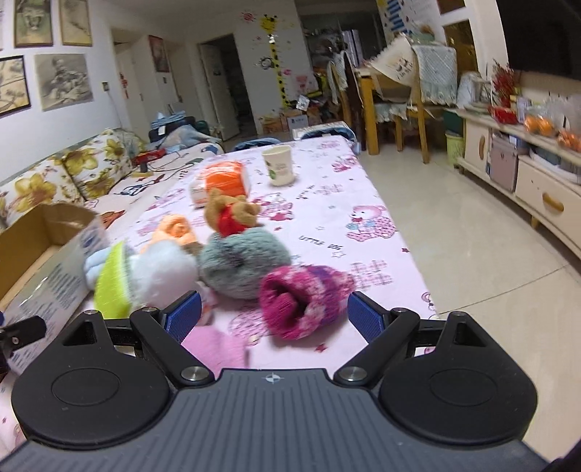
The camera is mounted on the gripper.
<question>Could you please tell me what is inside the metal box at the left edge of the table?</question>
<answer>The box looks like cardboard, not metal.</answer>
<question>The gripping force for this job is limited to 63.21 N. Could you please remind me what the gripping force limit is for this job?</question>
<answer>The gripping force limit is 63.21 N.</answer>
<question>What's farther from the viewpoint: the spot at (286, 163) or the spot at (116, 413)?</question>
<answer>The spot at (286, 163)</answer>
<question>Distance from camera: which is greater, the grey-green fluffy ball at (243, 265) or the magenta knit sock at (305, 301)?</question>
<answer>The grey-green fluffy ball</answer>
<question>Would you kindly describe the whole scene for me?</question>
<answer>A long table with a pink-and-white patterned cloth stands in a home interior, with a group of colorful, soft-looking bundles on it. A cardboard box sits at the left, and a pale cup stands farther back on the table. Beyond the table are framed pictures, a wooden chair and a long counter along the right side.</answer>
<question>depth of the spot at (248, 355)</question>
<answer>228 mm</answer>
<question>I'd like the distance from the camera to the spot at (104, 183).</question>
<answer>1323 mm</answer>
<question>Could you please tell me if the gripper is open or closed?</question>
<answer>The gripper is open, with a gap between its two fingers.</answer>
